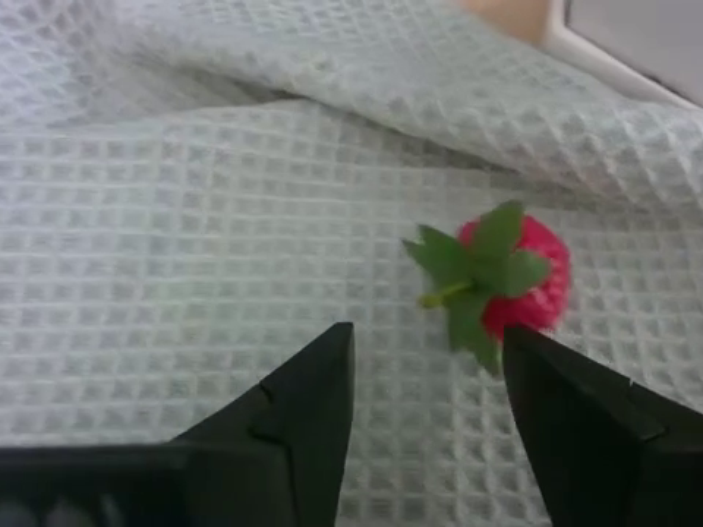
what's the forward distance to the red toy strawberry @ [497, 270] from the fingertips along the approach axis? 0.3 inches.
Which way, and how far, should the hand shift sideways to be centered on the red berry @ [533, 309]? 0.8 inches to the right.
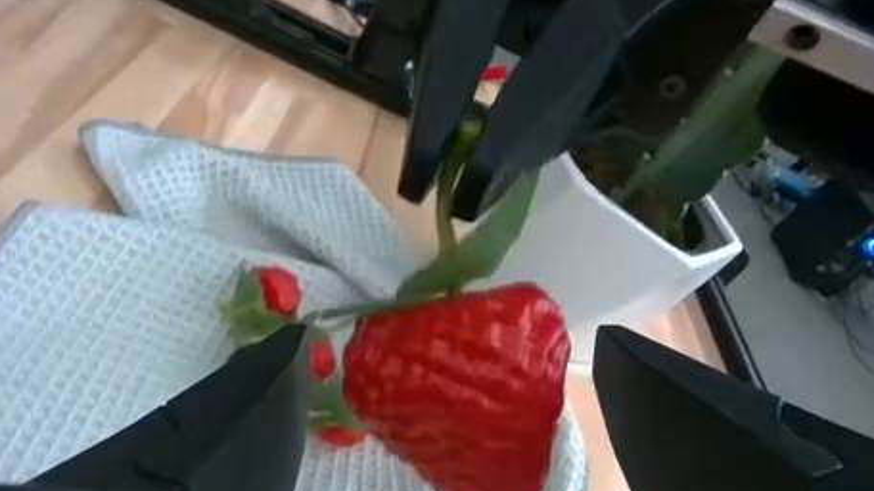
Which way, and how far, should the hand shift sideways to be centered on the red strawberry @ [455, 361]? 0.2 inches to the left.
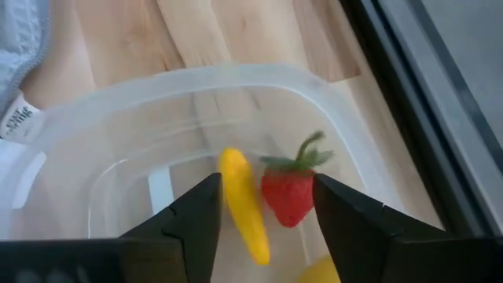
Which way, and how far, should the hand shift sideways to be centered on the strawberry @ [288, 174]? 0.4 inches to the right.
